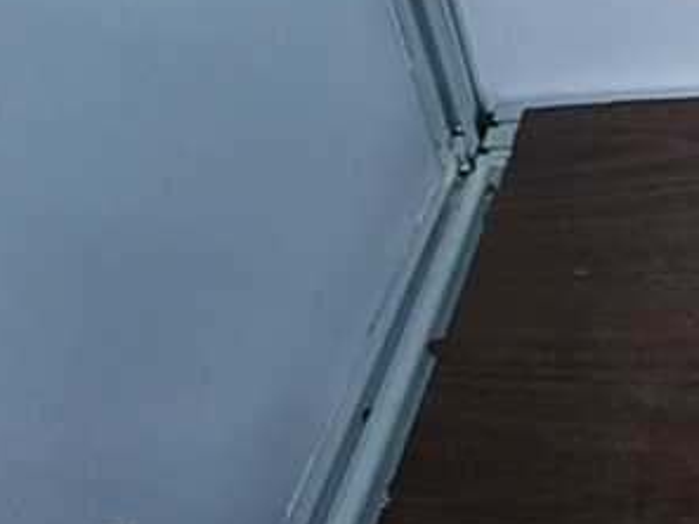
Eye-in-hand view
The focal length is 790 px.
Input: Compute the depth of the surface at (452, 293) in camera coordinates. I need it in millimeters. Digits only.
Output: 357
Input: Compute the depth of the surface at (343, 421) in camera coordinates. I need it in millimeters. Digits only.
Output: 371
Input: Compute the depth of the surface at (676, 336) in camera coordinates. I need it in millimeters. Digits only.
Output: 291
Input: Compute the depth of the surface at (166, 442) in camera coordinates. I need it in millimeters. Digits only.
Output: 276
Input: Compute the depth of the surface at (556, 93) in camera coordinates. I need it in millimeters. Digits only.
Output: 478
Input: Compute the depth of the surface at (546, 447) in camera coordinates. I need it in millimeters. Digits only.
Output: 276
